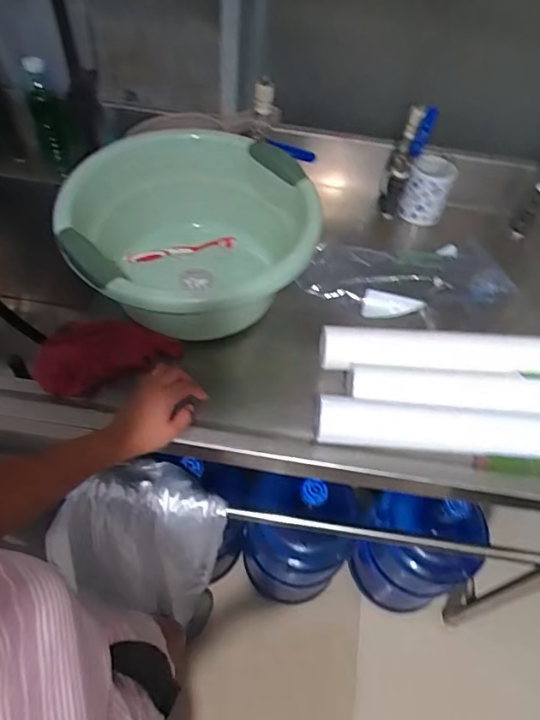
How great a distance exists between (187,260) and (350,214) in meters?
0.341

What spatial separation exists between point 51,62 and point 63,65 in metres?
0.027

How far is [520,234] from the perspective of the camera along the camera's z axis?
953 millimetres

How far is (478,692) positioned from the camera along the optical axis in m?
1.291

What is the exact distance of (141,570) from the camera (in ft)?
3.545

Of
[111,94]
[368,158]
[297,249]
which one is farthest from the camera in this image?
[111,94]

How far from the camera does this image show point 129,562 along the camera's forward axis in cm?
106.4

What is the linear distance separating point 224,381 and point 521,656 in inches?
46.91

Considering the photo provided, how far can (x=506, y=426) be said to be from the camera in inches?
25.24

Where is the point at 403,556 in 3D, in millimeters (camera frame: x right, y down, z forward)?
(301, 445, 1126)

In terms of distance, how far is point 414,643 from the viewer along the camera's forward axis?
1.372 meters

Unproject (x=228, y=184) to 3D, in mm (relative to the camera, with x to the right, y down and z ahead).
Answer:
(-70, -294, 836)

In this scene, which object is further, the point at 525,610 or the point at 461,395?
the point at 525,610

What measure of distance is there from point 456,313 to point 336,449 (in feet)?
1.157

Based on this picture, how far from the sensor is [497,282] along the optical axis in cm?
80.4

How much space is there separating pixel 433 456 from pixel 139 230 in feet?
1.981

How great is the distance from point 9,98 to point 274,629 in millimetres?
1418

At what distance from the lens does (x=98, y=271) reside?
0.622 metres

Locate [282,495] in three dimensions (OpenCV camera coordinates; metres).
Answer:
(0.029, 0.319, 1.174)

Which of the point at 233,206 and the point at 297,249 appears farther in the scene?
the point at 233,206

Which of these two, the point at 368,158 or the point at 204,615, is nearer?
the point at 368,158

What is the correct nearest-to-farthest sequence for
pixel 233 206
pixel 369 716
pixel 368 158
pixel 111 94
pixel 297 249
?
pixel 297 249
pixel 233 206
pixel 368 158
pixel 111 94
pixel 369 716

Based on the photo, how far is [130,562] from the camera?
1.065 m
